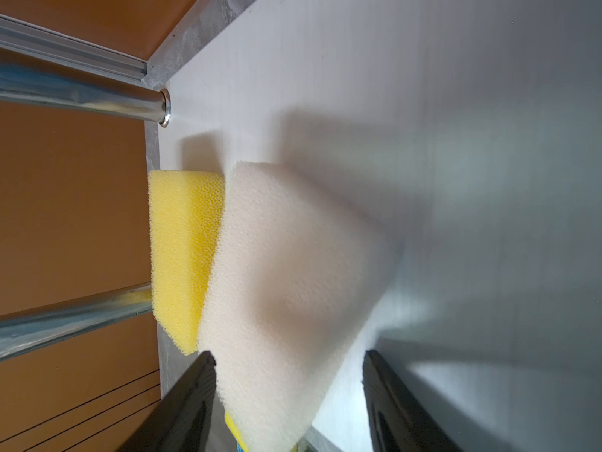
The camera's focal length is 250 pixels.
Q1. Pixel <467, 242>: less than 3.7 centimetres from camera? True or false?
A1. false

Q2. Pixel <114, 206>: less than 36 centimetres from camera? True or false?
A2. false

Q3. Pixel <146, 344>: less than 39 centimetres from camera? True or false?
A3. false

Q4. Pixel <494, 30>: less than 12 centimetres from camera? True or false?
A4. true

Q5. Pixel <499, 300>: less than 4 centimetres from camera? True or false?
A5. false

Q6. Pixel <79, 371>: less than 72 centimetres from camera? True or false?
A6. true

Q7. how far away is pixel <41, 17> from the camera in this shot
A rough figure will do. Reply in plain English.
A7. The camera sees pixel <41, 17> at a depth of 35 centimetres.

